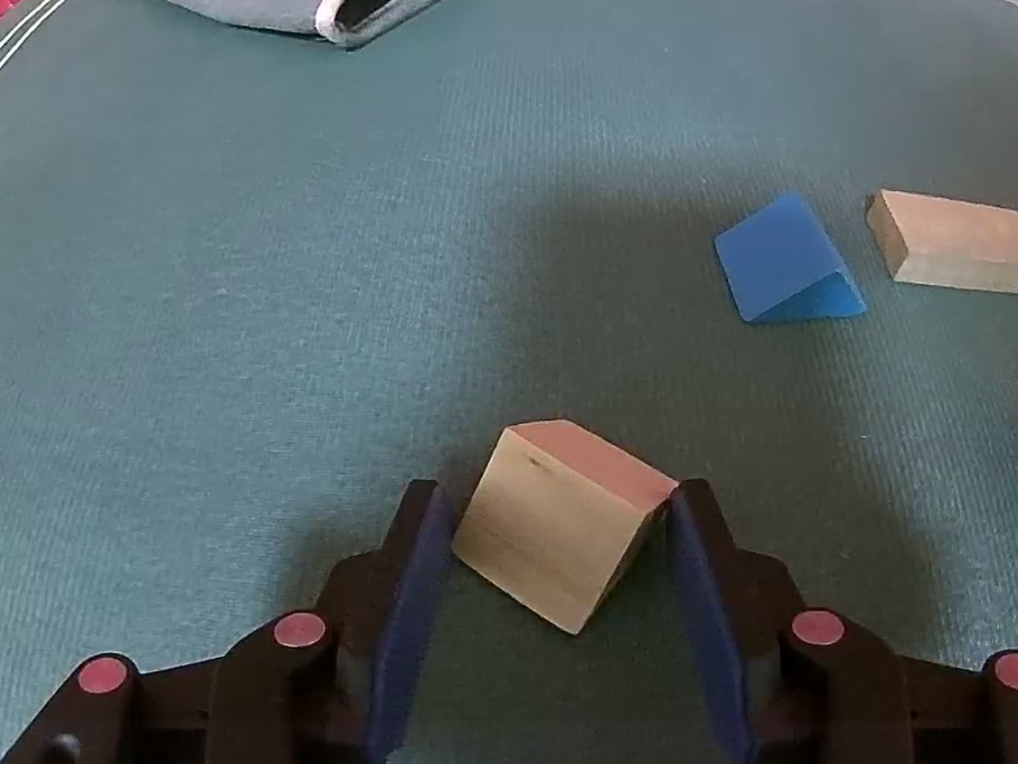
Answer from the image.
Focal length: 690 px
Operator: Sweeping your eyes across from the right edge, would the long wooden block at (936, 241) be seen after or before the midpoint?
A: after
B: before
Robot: B
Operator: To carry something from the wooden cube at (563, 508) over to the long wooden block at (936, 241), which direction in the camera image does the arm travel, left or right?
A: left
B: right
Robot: B
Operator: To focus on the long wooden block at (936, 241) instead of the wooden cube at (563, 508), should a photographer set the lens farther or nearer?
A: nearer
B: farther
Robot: B
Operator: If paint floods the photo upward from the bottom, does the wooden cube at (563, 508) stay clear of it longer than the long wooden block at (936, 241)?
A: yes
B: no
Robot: B
